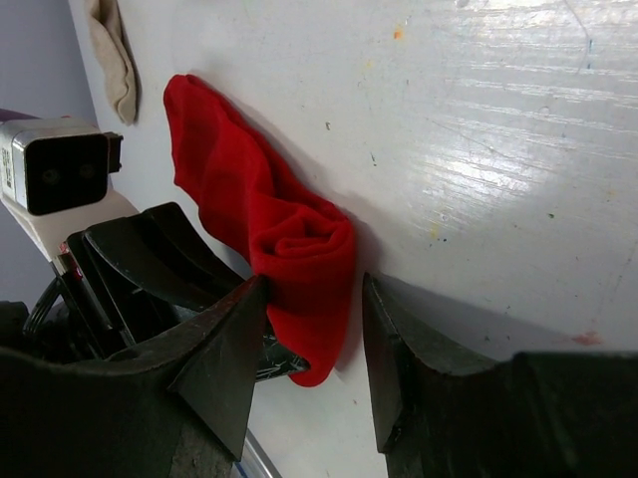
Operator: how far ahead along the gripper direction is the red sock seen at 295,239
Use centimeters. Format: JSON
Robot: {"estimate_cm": 1.2}
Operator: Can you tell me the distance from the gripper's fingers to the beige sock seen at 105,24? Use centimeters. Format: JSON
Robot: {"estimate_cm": 30.9}
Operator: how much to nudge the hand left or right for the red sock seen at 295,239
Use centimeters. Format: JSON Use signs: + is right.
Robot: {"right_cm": -0.6}
